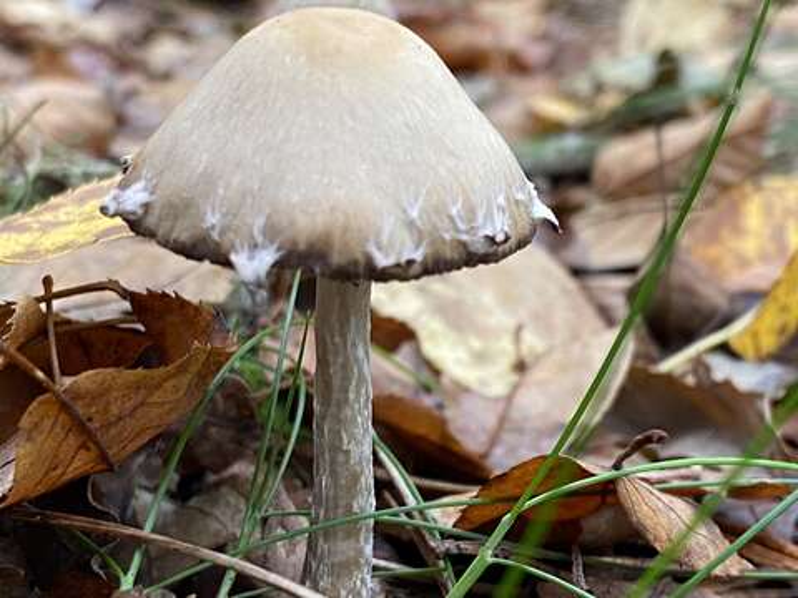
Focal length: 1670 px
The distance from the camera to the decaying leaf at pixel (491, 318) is 11.4 in.
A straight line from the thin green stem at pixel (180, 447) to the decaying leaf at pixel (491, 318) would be 4.3 in long.
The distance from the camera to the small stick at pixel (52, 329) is 7.1 in.
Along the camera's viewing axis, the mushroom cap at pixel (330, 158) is 6.1 in out.
